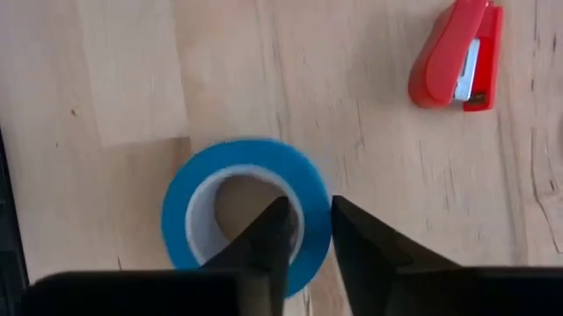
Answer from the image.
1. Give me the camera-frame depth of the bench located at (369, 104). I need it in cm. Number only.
11.7
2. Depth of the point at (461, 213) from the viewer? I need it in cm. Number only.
11.6
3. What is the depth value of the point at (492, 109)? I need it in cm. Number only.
11.1
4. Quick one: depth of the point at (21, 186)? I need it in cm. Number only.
14.0
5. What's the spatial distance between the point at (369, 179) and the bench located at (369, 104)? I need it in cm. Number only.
3.1
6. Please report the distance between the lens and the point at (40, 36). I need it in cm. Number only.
13.3
